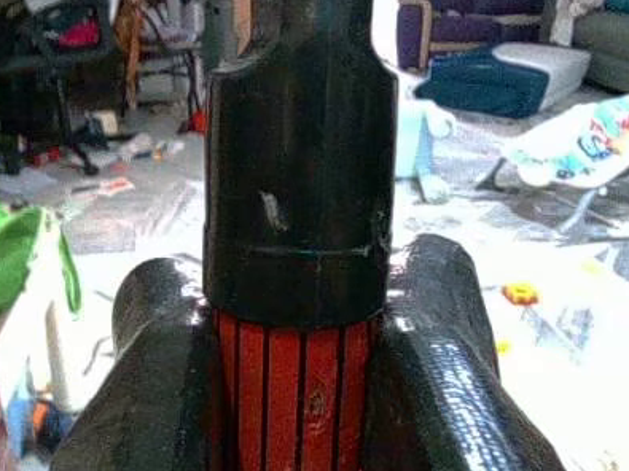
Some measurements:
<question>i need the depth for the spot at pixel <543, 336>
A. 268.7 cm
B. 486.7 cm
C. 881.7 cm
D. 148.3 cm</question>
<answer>D.</answer>
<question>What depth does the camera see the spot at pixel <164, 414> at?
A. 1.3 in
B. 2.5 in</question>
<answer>B.</answer>
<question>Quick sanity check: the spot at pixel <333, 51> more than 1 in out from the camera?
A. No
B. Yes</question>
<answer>B.</answer>
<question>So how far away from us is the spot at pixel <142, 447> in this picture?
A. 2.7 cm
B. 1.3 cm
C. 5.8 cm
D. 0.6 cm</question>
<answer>C.</answer>
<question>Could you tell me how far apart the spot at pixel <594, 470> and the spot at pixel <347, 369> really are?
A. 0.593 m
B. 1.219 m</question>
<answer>B.</answer>
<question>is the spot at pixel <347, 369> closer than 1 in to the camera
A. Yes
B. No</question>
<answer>B.</answer>
